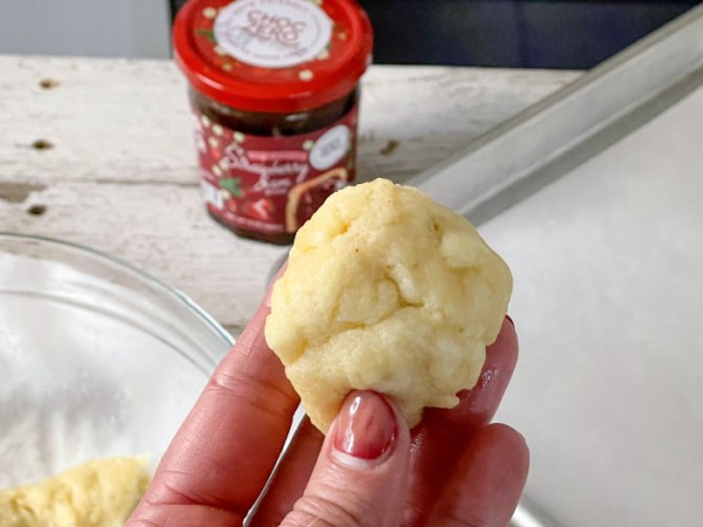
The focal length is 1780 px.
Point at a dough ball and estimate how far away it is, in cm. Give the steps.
Pixel: (384, 302)
Edges: (286, 367), (480, 240)
Apparent span = sqrt((480 - 286)**2 + (367 - 240)**2) = 232 px
True span ~ 4.3 cm
Distance = focal length * true span / apparent span = 1780 * 4.3 / 232 = 33.0 cm
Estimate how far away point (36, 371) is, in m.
0.447
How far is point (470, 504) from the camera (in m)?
0.365
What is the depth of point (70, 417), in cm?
44.7
